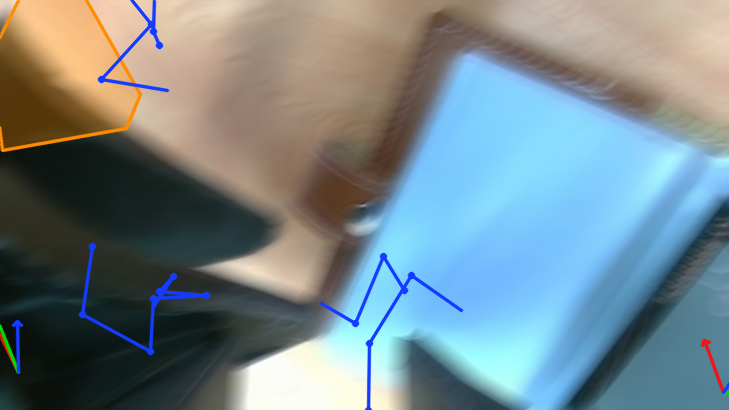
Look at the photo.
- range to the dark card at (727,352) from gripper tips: 10.4 cm.
